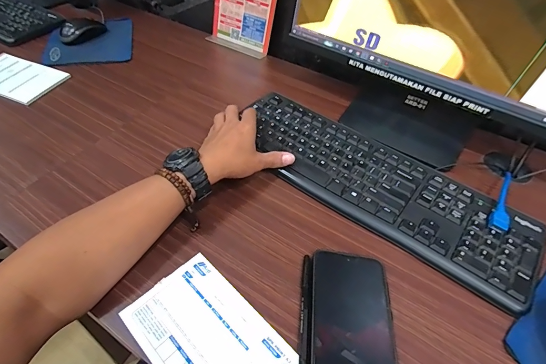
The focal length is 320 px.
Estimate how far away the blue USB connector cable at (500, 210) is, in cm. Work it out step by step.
Edges: (508, 171), (498, 230)
Actual size ≈ 7.7 cm
Size in the image = √((508 - 498)² + (230 - 171)²) = 60 px
Depth = focal length × actual size / size in the image = 320 × 7.7 / 60 = 41.1 cm
